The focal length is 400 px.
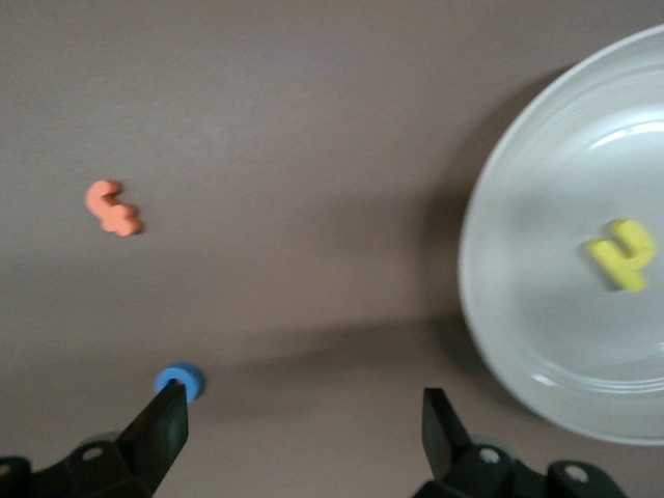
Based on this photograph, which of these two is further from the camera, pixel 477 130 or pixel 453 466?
pixel 477 130

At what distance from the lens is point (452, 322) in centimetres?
22.1

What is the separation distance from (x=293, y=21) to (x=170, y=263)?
0.142 meters

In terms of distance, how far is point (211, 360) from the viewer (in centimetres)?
23.6

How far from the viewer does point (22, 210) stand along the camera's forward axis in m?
0.224

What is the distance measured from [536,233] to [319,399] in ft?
0.498

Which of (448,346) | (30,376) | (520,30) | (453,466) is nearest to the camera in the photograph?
(453,466)

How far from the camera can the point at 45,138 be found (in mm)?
214

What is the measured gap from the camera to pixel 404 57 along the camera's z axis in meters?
0.195

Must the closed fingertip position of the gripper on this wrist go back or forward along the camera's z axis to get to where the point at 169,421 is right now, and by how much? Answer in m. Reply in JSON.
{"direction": "back", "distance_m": 0.029}

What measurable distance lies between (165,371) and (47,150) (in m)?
0.138

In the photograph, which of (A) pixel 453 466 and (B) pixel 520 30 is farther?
(B) pixel 520 30

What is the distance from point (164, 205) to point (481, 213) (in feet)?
0.540

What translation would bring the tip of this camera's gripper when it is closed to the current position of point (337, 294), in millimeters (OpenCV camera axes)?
(12, -36, 58)

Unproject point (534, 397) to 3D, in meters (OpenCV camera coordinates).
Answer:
(0.104, 0.077, 0.208)

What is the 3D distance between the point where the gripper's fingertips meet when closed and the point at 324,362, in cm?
6.8

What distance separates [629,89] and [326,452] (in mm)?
251

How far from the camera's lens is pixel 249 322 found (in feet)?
0.752

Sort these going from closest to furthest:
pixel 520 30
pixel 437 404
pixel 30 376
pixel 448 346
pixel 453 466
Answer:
1. pixel 453 466
2. pixel 437 404
3. pixel 520 30
4. pixel 448 346
5. pixel 30 376

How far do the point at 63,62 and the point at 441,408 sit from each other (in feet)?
0.791

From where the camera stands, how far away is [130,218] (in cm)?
21.5

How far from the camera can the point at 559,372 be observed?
0.215 m

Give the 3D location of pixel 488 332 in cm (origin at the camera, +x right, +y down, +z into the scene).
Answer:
(7.6, 4.1, 19.9)

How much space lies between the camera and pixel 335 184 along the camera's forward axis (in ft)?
0.688

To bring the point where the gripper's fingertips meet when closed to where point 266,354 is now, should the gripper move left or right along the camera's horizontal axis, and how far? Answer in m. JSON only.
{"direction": "left", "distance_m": 0.029}

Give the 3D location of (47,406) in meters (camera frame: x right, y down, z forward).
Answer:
(-0.180, 0.098, 0.249)

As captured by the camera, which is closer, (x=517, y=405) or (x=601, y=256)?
(x=601, y=256)
